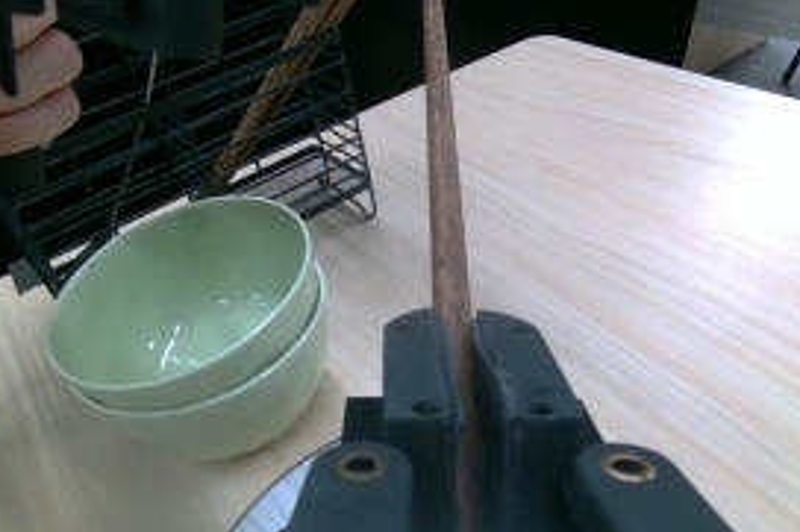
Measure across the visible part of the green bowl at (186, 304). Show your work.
Actual size ≈ 11.9 cm
Edges: (51, 359), (310, 256)
Apparent size = √((310 − 51)² + (359 − 256)²) = 279 px
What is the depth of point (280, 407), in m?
0.281
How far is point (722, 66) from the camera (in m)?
1.937
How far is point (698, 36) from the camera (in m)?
1.820
